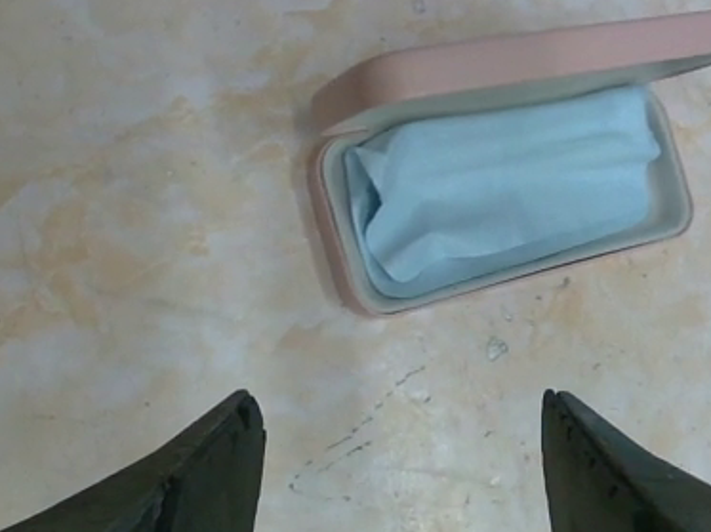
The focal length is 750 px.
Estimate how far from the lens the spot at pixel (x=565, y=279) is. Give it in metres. Roughly 0.311 metres.
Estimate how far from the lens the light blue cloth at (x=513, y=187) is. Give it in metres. Roughly 0.304 metres.
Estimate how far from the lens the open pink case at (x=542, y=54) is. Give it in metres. Roughly 0.225 metres.
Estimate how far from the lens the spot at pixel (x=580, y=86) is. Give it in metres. Roughly 0.271 metres.
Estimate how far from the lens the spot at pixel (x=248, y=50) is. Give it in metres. Roughly 0.289 metres.
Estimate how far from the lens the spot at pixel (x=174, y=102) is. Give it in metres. Roughly 0.277 metres.
